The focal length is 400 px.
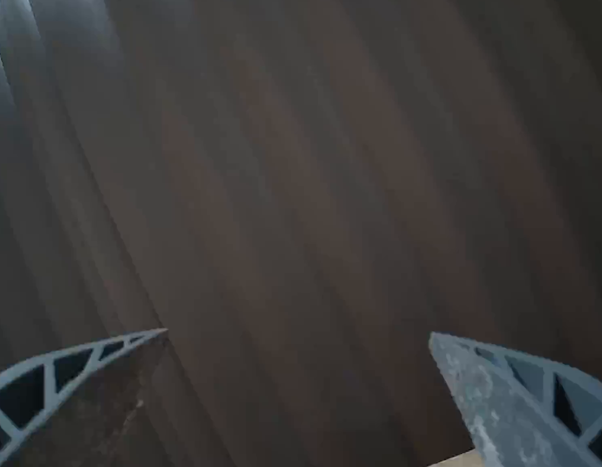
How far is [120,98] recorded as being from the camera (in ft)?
3.373

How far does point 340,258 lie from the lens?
3.057 ft

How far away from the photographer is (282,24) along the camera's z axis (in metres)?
0.913

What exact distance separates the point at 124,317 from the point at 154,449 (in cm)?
38.5

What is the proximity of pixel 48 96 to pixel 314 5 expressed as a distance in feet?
2.633

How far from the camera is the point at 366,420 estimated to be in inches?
37.60

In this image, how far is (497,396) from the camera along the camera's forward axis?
83mm

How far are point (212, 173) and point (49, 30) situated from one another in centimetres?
71.1

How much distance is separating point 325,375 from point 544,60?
891 millimetres

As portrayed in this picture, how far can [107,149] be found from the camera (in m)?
1.044

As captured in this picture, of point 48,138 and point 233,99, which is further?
point 48,138

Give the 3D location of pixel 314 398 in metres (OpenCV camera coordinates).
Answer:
(0.035, 0.415, 0.974)

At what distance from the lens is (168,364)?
1.038 metres

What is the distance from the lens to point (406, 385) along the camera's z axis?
3.049 feet

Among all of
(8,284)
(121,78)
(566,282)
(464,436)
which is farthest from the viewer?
(8,284)

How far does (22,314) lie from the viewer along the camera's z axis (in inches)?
43.62

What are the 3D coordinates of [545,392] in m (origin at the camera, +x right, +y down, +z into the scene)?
(0.049, 0.032, 0.074)

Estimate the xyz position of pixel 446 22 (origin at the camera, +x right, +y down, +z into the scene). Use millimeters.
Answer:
(327, -474, 831)

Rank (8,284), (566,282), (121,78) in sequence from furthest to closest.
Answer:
(8,284)
(121,78)
(566,282)

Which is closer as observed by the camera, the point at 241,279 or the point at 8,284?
the point at 241,279

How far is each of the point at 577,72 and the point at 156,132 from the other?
1.022 m

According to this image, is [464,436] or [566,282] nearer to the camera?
[566,282]

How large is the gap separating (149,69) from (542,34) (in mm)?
967
